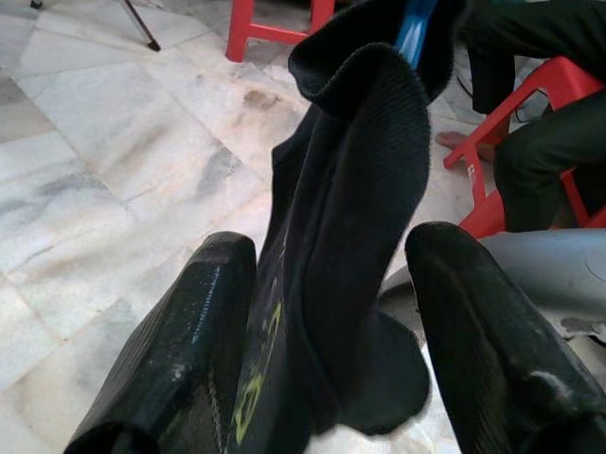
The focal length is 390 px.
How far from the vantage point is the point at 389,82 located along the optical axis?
2.83 inches

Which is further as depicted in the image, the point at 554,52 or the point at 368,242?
the point at 554,52

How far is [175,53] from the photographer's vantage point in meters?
1.24

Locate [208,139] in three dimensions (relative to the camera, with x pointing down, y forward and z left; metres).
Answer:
(-0.256, 1.080, 0.286)

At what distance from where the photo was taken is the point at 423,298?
8.4 centimetres

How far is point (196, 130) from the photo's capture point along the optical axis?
42.89 inches

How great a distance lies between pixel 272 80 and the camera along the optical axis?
49.81 inches

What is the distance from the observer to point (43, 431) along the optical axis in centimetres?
66.2

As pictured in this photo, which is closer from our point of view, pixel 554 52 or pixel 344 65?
pixel 344 65

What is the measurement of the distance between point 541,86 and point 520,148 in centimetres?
23.7

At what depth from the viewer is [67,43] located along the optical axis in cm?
116.4

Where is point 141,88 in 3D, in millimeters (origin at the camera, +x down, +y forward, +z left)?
(-422, 1129, 502)

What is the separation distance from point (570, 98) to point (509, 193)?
255 mm

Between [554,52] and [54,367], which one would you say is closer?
[54,367]

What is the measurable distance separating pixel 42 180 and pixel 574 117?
1217 mm

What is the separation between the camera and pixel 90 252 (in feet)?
2.77

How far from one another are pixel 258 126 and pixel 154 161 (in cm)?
31.9

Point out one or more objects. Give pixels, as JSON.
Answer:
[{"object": "cloth", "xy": [342, 188]}]
